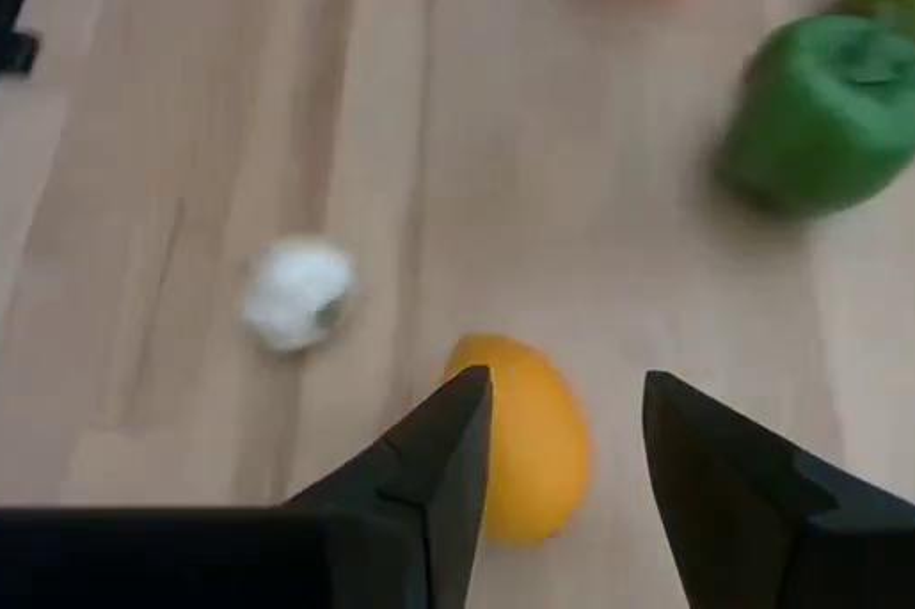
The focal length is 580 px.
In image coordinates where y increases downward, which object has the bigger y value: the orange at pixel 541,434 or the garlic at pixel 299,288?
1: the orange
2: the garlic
1
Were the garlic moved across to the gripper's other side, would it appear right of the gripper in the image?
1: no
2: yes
2
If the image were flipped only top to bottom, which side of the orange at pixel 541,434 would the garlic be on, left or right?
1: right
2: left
2
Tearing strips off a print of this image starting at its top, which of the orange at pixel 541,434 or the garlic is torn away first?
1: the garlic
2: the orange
1
